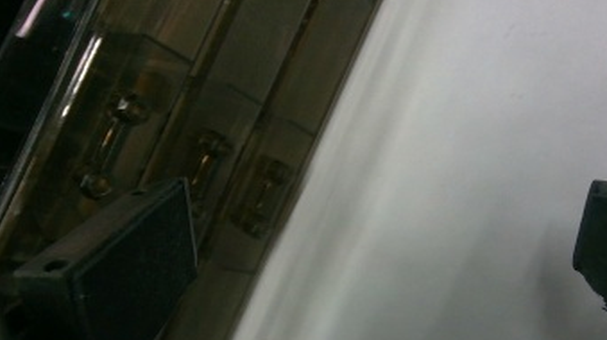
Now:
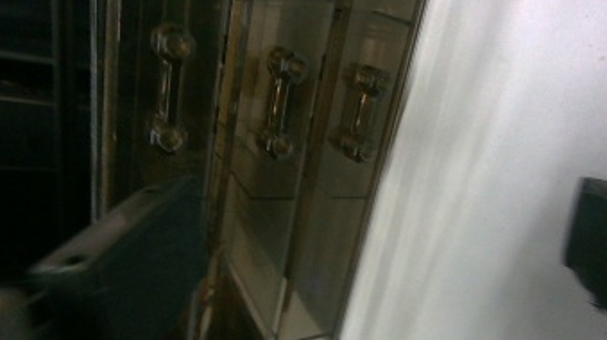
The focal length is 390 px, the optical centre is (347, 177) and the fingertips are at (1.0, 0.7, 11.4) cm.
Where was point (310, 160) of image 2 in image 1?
[211, 232]
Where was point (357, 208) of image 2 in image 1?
[241, 282]
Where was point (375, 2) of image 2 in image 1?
[290, 114]
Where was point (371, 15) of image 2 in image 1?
[286, 122]
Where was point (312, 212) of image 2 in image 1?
[200, 282]
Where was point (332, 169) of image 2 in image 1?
[227, 243]
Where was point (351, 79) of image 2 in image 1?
[261, 168]
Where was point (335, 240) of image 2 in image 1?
[215, 311]
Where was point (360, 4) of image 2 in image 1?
[279, 113]
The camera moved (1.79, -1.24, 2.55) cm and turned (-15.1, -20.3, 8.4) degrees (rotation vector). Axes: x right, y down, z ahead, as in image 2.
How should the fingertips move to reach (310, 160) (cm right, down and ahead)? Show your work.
In image 1: (211, 232)
Lens distortion: small
Corrected for the turn = (211, 232) rotated by (15.1, 20.3, -8.4) degrees = (356, 136)
Parallax in x = 356 - 310 = 46 px
Pixels from centre = 356 - 347 = 9 px
Depth = (focal length × move right - pixels from centre × move ahead) / parallax = (390 × 1.79 - 9 × 2.55) / 46 = (698.1 - 22.95) / 46 = 675.15 / 46 = 14.7 cm
Right of the camera = (x - centre x) × depth / focal length = (310 - 347) × 14.7 / 390 = -1.4 cm
Down from the camera = (y - centre y) × depth / focal length = (160 - 177) × 14.7 / 390 = -0.6 cm
From the fingertips = (right, down, depth) - fingertips = (-1.4, -0.6, 14.7) - (1.0, 0.7, 11.4) = (-2.4, -1.3, 3.3) cm
Between the fingers? no
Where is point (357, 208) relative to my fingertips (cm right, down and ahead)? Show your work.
In image 1: (241, 282)
Lens distortion: small
Corrected for the turn = (241, 282) rotated by (15.1, 20.3, -8.4) degrees = (391, 178)
Parallax in x = 391 - 357 = 34 px
Pixels from centre = 391 - 347 = 44 px
Depth = (focal length × move right - pixels from centre × move ahead) / parallax = (390 × 1.79 - 44 × 2.55) / 34 = (698.1 - 112.2) / 34 = 585.9 / 34 = 17.2 cm
Right of the camera = (x - centre x) × depth / focal length = (357 - 347) × 17.2 / 390 = 0.4 cm
Down from the camera = (y - centre y) × depth / focal length = (208 - 177) × 17.2 / 390 = 1.4 cm
From the fingertips = (right, down, depth) - fingertips = (0.4, 1.4, 17.2) - (1.0, 0.7, 11.4) = (-0.6, 0.7, 5.8) cm
Between the fingers? no
